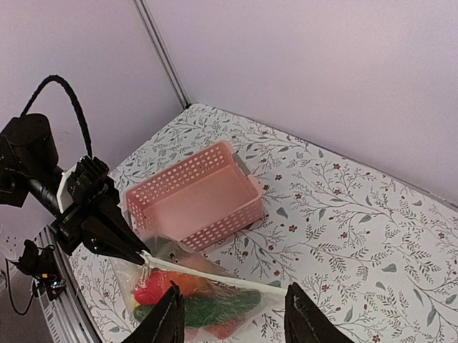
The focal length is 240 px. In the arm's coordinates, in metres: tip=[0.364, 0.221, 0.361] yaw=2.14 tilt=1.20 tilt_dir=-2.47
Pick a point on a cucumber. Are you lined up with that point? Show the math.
Cucumber: pixel (202, 311)
Where the gripper would land if lowered vertically: (287, 336)
Offset right in the image ≈ -0.096 m
Offset up in the image ≈ 0.030 m
Image right, in the arm's axes = (cos(yaw), sin(yaw)) = (cos(2.14), sin(2.14)) = (-0.539, 0.842)
Image up, in the arm's axes = (-sin(yaw), cos(yaw)) = (-0.842, -0.539)
Move = offset right × image right + offset up × image up = -0.096 × (-0.539, 0.842) + 0.030 × (-0.842, -0.539) = (0.026, -0.097) m
Goal = tip + move = (0.364, 0.221) + (0.026, -0.097) = (0.390, 0.124) m
Distance to move = √(0.026² + (-0.097)²) = 0.100 m
Lined up (within 0.02 m)? 0.100 ≥ 0.02, so no
